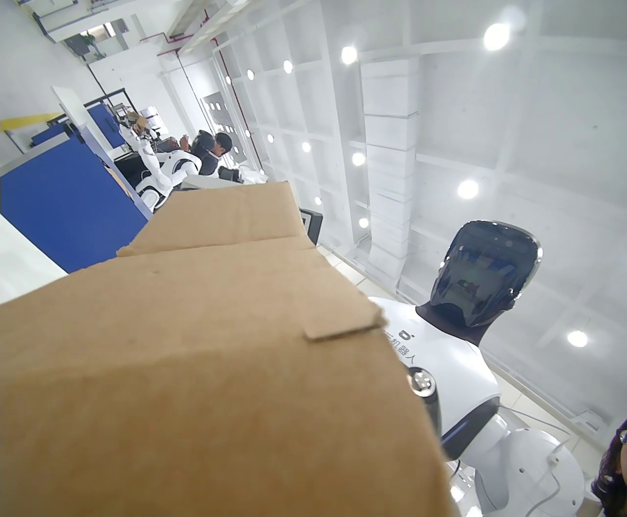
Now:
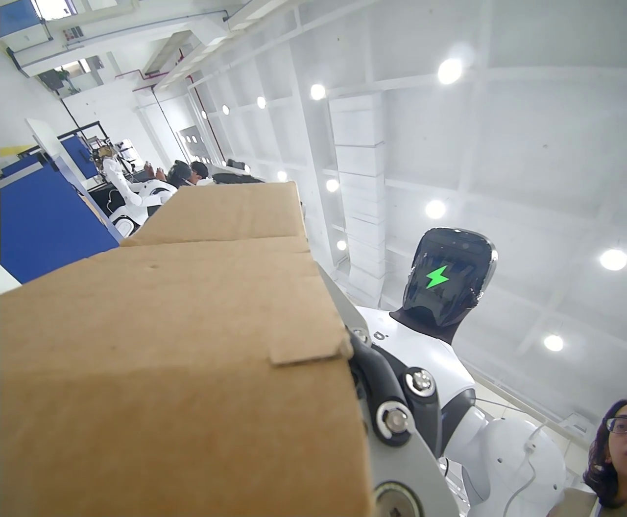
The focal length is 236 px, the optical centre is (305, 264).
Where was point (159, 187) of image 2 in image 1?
[183, 158]
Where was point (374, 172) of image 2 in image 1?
[405, 146]
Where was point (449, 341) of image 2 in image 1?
[477, 343]
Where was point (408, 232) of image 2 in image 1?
[436, 212]
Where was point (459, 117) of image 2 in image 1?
[504, 88]
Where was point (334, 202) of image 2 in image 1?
[359, 177]
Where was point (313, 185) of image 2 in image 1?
[338, 158]
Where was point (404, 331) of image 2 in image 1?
[430, 331]
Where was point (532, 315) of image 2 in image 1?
[559, 309]
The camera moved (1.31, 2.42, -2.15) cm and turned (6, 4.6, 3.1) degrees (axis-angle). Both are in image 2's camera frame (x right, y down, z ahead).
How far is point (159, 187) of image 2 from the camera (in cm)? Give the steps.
Match in image 1: (183, 158)
Lens distortion: small
Without the rotation = (183, 158) rotated by (-6, -4.6, -3.1) degrees = (158, 190)
Shift in y = 190 − 187 = 3 px, too small to triangulate
Depth by eye ≈ 206.1 cm
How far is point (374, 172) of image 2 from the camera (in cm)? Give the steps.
Match in image 1: (405, 146)
Lens distortion: small
Without the rotation = (405, 146) rotated by (-6, -4.6, -3.1) degrees = (374, 174)
Shift in y = 174 − 172 = 2 px, too small to triangulate
Depth by eye ≈ 489.9 cm
